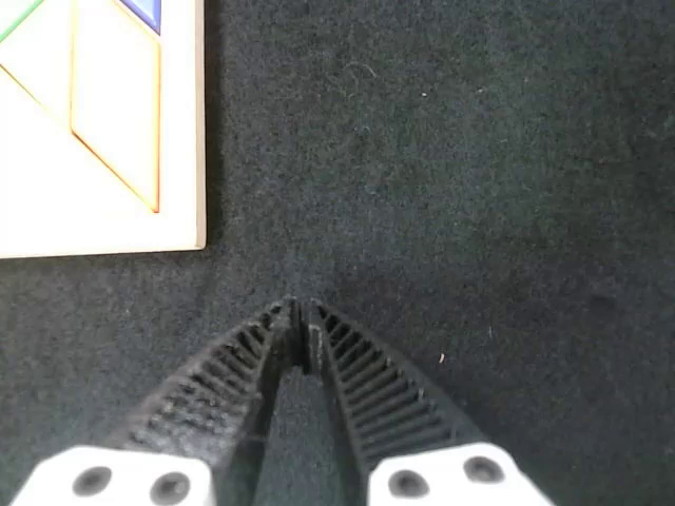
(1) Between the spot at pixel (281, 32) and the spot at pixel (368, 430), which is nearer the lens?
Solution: The spot at pixel (368, 430).
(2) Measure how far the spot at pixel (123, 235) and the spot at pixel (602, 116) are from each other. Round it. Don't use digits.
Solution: Fifteen centimetres.
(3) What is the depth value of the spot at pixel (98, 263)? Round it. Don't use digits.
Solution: Fifteen centimetres.
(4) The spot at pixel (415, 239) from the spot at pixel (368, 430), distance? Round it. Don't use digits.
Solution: Seven centimetres.
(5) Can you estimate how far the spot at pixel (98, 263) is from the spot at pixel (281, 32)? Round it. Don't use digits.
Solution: Nine centimetres.
